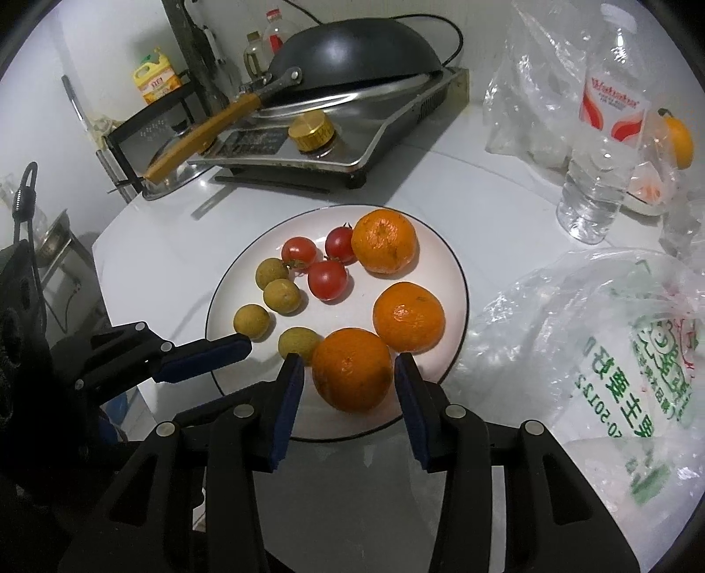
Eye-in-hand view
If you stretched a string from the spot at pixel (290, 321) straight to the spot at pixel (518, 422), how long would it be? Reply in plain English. approx 16.6 cm
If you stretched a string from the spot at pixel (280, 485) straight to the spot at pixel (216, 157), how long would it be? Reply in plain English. approx 36.5 cm
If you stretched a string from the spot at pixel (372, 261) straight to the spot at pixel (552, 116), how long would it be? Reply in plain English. approx 24.2 cm
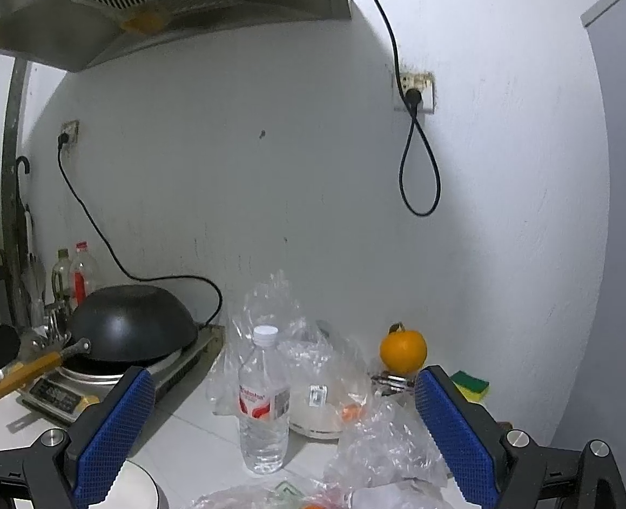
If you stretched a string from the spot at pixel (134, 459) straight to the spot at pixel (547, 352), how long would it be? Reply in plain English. approx 90.1 cm
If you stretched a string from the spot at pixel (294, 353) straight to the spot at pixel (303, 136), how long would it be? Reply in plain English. approx 45.4 cm
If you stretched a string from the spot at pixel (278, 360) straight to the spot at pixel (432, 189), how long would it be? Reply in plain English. approx 47.5 cm
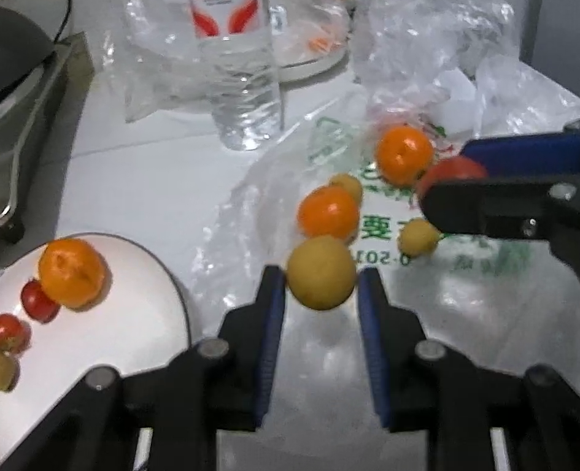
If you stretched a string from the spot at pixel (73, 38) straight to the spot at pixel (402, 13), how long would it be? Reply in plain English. approx 51.7 cm
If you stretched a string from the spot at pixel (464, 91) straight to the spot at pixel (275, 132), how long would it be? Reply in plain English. approx 17.4 cm
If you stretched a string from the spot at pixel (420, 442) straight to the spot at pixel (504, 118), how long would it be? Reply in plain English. approx 27.6 cm
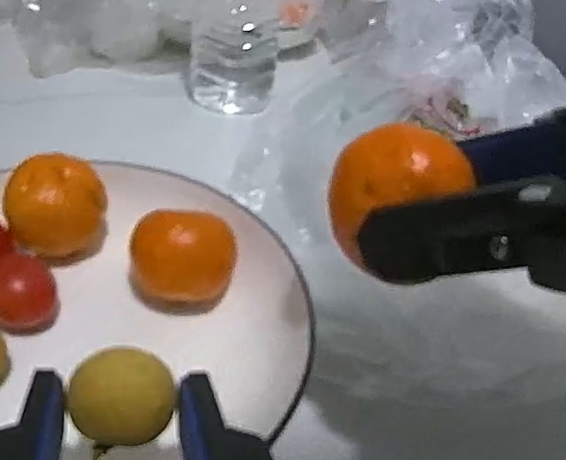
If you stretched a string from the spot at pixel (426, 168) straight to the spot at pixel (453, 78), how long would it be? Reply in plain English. approx 25.5 cm
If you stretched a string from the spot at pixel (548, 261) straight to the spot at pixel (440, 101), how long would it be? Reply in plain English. approx 29.7 cm
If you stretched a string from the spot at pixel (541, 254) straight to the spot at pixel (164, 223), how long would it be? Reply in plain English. approx 13.5 cm
